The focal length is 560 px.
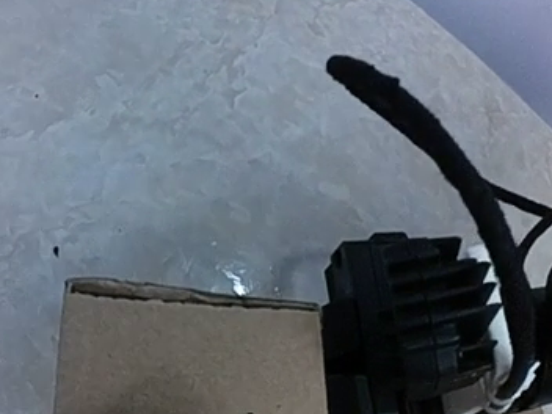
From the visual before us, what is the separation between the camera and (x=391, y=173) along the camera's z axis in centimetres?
43.7

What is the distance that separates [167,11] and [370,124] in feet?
0.66

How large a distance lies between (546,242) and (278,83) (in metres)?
0.28

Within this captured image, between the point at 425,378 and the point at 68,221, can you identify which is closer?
the point at 425,378

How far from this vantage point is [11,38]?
378 mm

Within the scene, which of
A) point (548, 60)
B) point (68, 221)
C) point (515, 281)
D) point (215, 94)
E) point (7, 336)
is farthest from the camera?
point (548, 60)

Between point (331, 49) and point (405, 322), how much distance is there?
414 mm

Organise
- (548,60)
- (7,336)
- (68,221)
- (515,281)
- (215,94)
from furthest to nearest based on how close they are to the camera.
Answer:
(548,60), (215,94), (68,221), (7,336), (515,281)

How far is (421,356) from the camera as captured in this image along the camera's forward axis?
12.4cm

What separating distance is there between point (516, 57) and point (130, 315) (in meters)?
0.66

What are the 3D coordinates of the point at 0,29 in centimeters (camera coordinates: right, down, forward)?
(-21.4, -13.7, 37.9)

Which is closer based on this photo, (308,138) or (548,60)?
(308,138)

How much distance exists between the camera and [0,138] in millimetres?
331

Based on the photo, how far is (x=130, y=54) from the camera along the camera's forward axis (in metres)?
0.41

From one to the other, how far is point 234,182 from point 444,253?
0.25 meters

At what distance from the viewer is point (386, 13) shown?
22.63 inches

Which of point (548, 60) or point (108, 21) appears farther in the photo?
point (548, 60)

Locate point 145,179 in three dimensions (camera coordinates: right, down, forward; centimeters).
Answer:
(-8.5, -1.8, 35.4)

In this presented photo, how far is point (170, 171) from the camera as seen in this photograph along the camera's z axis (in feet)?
1.20

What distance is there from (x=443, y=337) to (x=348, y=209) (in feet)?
0.92

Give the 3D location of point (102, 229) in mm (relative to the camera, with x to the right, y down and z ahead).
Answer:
(-105, 14, 325)

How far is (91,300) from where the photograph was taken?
0.12 metres

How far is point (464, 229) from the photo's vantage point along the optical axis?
429 mm
